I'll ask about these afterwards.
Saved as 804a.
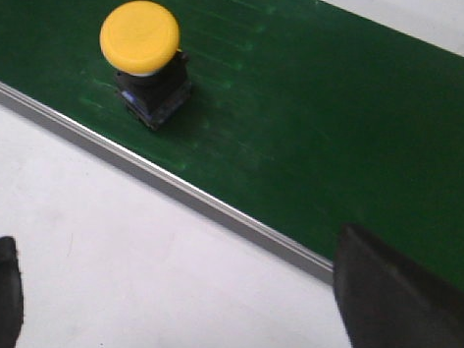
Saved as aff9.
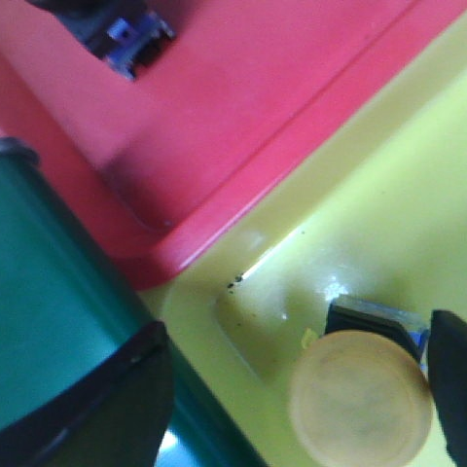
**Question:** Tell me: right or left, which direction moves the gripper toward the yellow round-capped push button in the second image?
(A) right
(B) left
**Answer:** A

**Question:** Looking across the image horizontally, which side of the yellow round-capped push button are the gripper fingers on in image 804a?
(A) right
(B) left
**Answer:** A

